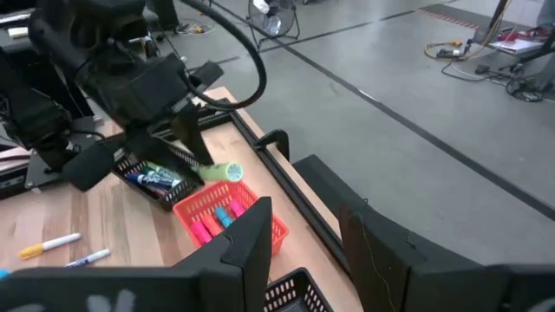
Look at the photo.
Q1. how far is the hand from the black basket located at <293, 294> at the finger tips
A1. About 30.1 cm

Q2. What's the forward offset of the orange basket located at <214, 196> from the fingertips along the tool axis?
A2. About 32.1 cm

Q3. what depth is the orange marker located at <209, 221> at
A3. About 45.4 cm

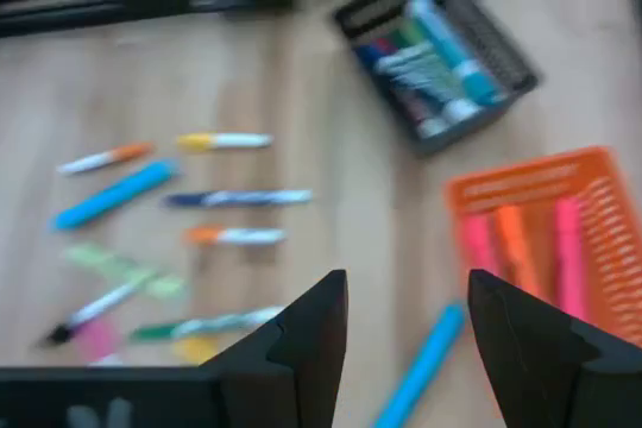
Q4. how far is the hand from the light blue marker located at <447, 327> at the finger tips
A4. About 18.2 cm

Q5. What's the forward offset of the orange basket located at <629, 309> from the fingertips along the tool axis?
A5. About 11.8 cm

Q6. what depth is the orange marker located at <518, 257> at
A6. About 27.8 cm

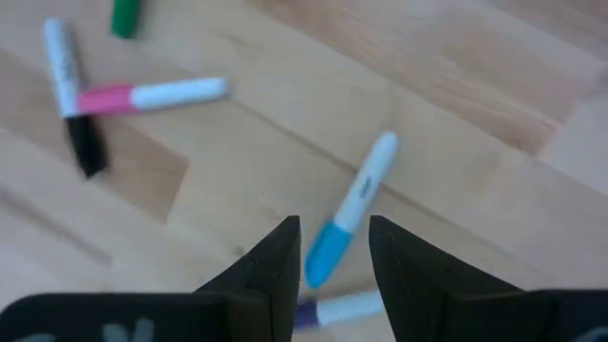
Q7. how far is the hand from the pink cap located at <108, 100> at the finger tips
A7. About 14.0 cm

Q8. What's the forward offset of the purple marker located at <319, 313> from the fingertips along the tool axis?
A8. About 3.3 cm

